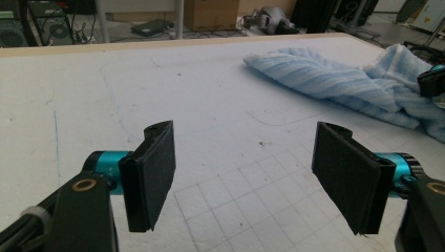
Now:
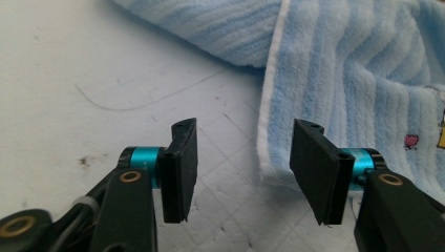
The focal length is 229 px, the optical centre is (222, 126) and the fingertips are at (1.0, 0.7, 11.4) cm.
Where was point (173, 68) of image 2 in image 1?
[293, 108]
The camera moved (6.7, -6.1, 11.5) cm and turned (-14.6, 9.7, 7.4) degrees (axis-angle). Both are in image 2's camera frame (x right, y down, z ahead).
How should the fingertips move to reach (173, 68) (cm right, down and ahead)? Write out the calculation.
In image 1: (293, 108)
Lens distortion: small
Corrected for the turn = (293, 108) rotated by (14.6, -9.7, -7.4) degrees = (248, 42)
Parallax in x = 248 − 173 = 75 px
Pixels from centre = 248 − 222 = 26 px
Depth = (focal length × move right − pixels from centre × move ahead) ÷ parallax = (229 × 6.7 − 26 × 11.5) ÷ 75 = (1534.3 − 299) ÷ 75 = 1235.3 ÷ 75 = 16.5 cm
Right of the camera = (x − centre x) × depth ÷ focal length = (173 − 222) × 16.5 ÷ 229 = -3.5 cm
Down from the camera = (y − centre y) × depth ÷ focal length = (68 − 126) × 16.5 ÷ 229 = -4.2 cm
Offset = (right, down, depth) − fingertips = (-3.5, -4.2, 16.5) − (1.0, 0.7, 11.4) = (-4.5, -4.9, 5.1) cm
Between the fingers? no
